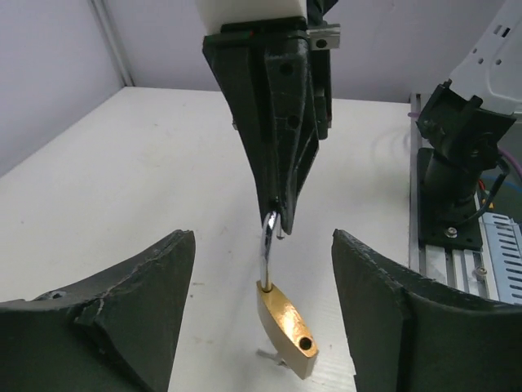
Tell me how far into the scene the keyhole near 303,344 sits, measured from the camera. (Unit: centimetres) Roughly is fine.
22cm

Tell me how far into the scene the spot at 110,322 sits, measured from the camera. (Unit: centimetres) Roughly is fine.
7cm

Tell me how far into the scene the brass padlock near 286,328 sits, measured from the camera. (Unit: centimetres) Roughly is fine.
22cm

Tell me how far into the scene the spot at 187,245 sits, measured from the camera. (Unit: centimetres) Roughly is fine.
14cm

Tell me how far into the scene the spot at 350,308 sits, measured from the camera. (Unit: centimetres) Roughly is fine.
12cm

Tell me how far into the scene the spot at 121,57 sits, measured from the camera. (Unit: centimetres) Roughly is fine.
83cm

